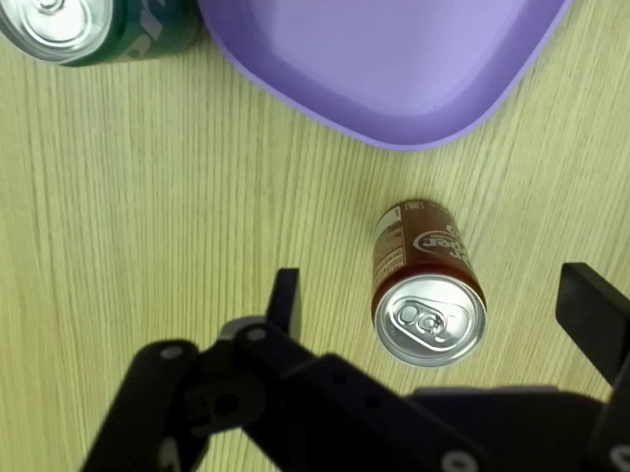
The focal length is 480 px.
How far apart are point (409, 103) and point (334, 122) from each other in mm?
50

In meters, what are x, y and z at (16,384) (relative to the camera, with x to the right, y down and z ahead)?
(-0.254, 0.127, 0.424)

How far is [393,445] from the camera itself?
0.237 ft

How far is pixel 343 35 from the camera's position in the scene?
0.28 metres

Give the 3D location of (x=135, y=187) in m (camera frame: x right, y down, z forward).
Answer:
(-0.123, -0.034, 0.338)

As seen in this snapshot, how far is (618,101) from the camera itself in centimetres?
27.6

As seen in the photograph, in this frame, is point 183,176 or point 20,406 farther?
point 20,406

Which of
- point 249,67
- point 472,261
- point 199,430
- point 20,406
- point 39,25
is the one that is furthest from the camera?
point 20,406

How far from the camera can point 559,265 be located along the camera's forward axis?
32.0cm

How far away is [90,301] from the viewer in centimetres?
38.1

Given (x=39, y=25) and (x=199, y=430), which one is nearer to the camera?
(x=199, y=430)

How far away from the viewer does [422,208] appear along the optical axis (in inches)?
11.68

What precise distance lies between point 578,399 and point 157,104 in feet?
0.96

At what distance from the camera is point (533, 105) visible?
28.4 centimetres

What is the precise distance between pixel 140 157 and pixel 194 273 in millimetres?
90

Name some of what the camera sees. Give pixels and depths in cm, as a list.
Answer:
- green Sprite can [155,30]: 22.8 cm
- purple square plate [400,72]: 28.6 cm

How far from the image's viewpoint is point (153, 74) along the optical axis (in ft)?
1.00

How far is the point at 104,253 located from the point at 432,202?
9.43 inches
